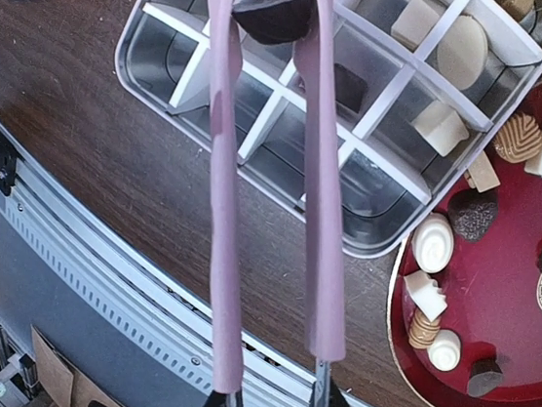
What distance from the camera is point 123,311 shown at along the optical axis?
0.321 m

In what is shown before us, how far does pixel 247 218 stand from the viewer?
9.26 inches

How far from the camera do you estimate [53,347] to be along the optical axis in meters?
0.429

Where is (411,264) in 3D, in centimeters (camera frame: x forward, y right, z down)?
(19.8, 9.1, 3.9)

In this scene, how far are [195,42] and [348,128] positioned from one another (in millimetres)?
121

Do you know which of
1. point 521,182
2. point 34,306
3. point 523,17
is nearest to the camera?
point 523,17

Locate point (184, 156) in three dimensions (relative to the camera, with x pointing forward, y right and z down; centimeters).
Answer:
(23.3, -6.2, -3.4)

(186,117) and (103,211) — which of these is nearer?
(186,117)

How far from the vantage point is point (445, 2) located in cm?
13.7

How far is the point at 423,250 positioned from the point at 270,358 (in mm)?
177

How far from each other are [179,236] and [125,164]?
7.5cm

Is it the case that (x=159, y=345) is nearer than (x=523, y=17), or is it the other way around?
(x=523, y=17)

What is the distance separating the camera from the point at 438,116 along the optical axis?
0.145 meters

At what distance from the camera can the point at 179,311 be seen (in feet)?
0.964

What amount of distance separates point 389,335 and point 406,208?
9.4cm

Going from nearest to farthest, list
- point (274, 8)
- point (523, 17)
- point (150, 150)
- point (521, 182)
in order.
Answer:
point (274, 8) < point (523, 17) < point (521, 182) < point (150, 150)

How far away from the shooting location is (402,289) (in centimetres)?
20.8

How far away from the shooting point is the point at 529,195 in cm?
16.4

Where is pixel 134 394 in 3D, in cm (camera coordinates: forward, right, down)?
(39.1, -19.6, 27.2)

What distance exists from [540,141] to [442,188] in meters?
0.078

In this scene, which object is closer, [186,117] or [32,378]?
[186,117]

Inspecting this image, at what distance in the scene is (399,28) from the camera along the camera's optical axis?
12.8cm

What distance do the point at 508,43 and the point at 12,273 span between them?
0.617 meters
